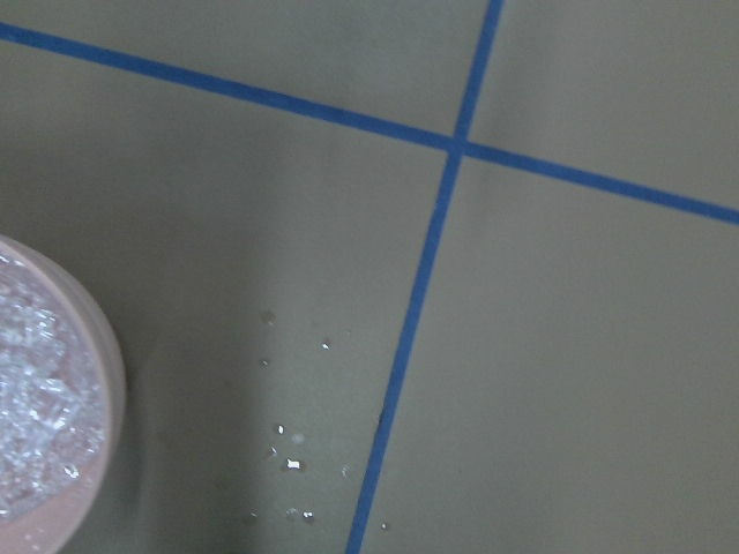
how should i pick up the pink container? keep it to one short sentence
grip it gently by the rim and keep it level so the clear bits inside don't spill.
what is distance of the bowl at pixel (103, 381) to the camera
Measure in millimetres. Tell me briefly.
Roughly 260 millimeters.
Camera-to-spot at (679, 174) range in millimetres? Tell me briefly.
About 371 millimeters from the camera.
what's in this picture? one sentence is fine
a pale pink round container holding clear, shiny bits sits at the left edge of a greyish surface with crossing blue lines, and a few small clear specks or drops are scattered nearby.
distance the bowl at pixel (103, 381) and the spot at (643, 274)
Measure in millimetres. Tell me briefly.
Best guess: 346 millimeters.
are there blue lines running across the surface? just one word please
yes
